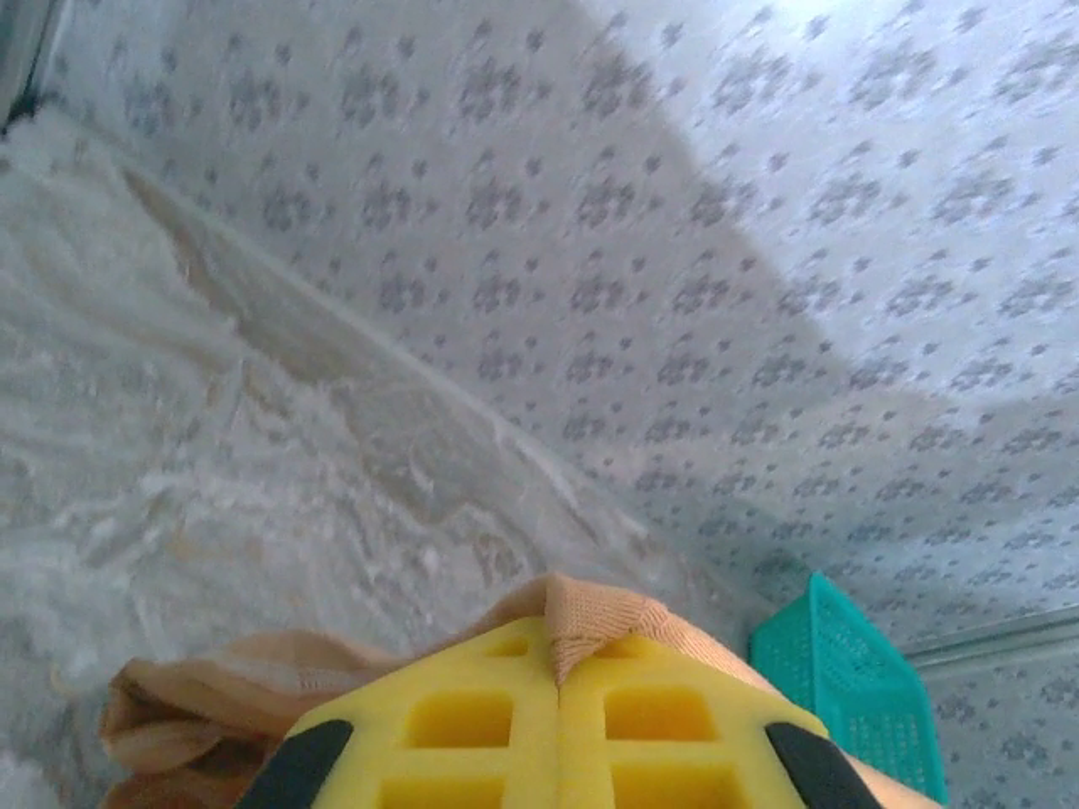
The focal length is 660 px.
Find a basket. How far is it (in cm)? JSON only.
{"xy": [818, 649], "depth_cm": 69.1}
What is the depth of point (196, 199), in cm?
52.5
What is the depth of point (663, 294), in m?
0.557
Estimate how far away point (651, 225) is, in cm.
51.1
